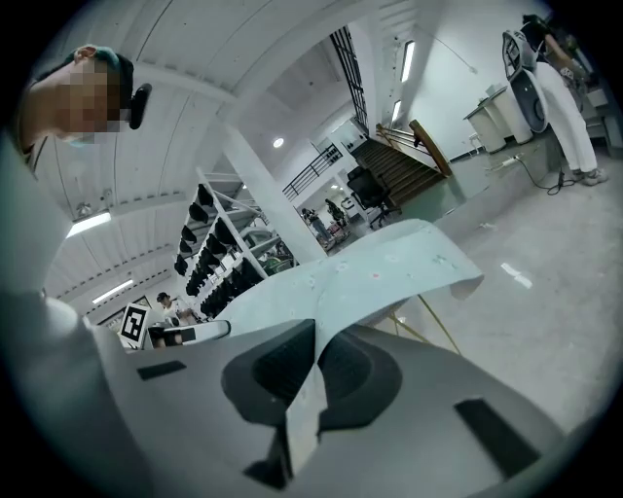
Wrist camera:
Is pixel x=229, y=296 less than 3 m out from the lens?
Answer:
Yes.
Depth of pixel x=229, y=277 from the viewer? Reply in plain English.
Answer:
That's 1.45 m.
From this vantage point, how far off is pixel x=182, y=233? Reply in plain English.
Answer:
Estimated at 1.46 m.
Looking from the camera, how much further away is pixel x=376, y=195 than pixel x=228, y=182? Reply in plain English.
Answer:
It's 1.13 m deeper.
Would you say pixel x=423, y=208 or pixel x=215, y=231 is farther from the camera? Reply in plain English.
Answer:
It's pixel x=423, y=208.
How far do you reckon pixel x=229, y=277 is from pixel x=215, y=231? Reply in plain English.
Answer:
Somewhere around 0.55 m.
Between pixel x=376, y=195 and pixel x=182, y=233, how far is it? Reply in plain English.
Answer:
About 3.11 m apart.
